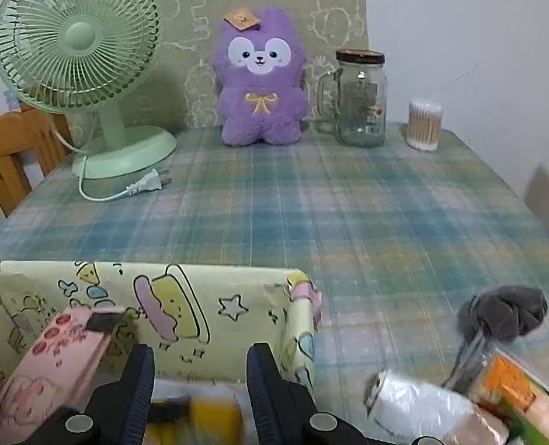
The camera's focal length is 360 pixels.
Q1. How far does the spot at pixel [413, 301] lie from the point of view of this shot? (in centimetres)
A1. roughly 26.9 centimetres

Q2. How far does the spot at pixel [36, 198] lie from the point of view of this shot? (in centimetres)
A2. roughly 43.7 centimetres

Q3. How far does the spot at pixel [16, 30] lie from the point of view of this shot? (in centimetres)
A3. roughly 29.7 centimetres

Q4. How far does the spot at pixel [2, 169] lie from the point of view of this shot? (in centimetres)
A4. roughly 59.1 centimetres

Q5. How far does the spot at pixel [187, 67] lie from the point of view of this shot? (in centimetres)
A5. roughly 56.0 centimetres

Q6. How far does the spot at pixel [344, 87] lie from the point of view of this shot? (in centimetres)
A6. roughly 49.0 centimetres

